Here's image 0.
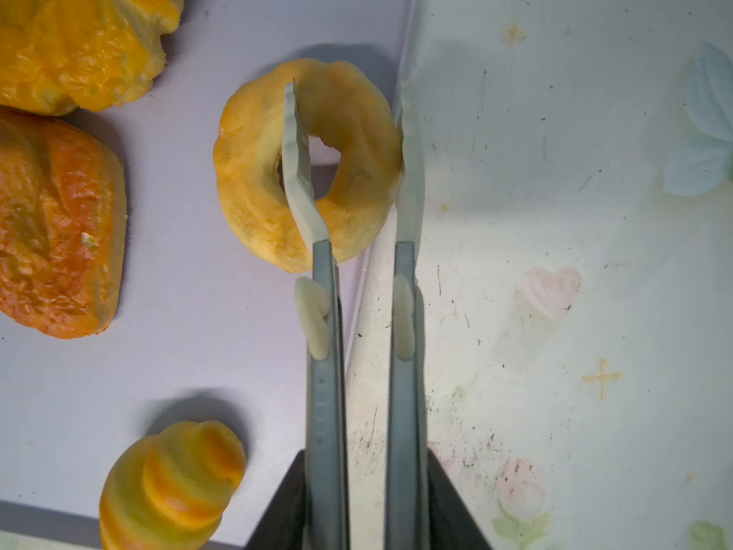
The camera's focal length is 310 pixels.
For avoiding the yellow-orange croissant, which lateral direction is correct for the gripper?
Right

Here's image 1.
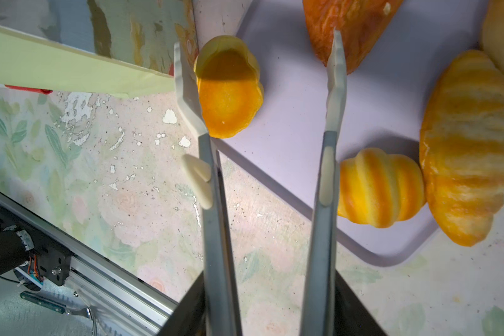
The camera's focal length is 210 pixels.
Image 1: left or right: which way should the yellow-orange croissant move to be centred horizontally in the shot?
Left

